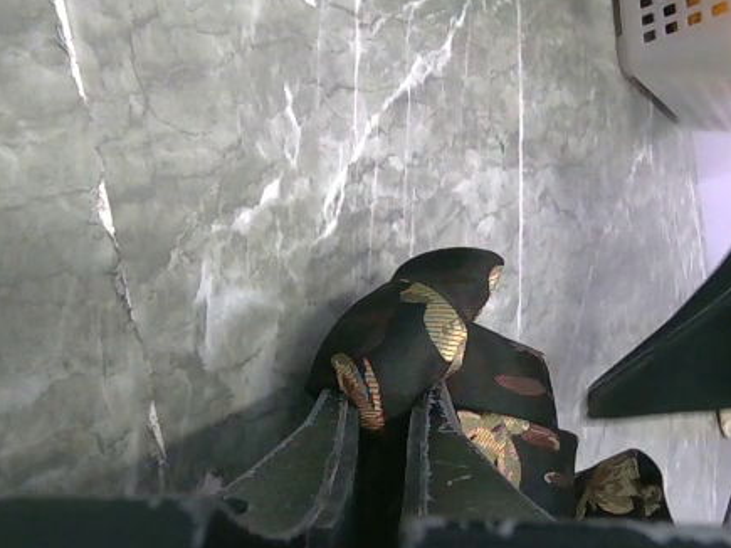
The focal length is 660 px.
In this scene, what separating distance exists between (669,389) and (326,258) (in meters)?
0.147

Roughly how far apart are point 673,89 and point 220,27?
1.205 ft

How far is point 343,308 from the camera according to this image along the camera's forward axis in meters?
0.170

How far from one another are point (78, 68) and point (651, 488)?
0.200m

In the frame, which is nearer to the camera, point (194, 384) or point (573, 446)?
point (194, 384)

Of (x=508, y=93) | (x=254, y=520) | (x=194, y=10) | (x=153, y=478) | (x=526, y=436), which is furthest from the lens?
(x=508, y=93)

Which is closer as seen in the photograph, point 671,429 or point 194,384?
point 194,384

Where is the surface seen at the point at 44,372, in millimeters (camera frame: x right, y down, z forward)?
(-52, 16, 110)

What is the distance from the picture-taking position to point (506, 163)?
0.843 ft

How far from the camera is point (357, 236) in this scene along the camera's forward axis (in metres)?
0.178

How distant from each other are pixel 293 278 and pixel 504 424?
2.64 inches

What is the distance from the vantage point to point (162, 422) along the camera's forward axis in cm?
12.5

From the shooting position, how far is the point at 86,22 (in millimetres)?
124

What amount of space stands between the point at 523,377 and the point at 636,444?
219 millimetres

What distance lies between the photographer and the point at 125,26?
130 millimetres

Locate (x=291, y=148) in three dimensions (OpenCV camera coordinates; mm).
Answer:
(-17, -30, 162)

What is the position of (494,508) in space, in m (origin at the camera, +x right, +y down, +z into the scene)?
(0.015, 0.027, 0.074)

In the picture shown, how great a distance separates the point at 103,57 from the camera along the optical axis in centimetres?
12.5

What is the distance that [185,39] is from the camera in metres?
0.141

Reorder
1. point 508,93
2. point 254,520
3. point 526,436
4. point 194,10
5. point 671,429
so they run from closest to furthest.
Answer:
point 254,520 < point 194,10 < point 526,436 < point 508,93 < point 671,429

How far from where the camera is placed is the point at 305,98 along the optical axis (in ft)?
0.550

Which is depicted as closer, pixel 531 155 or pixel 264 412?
pixel 264 412

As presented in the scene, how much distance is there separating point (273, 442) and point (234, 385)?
0.66 inches
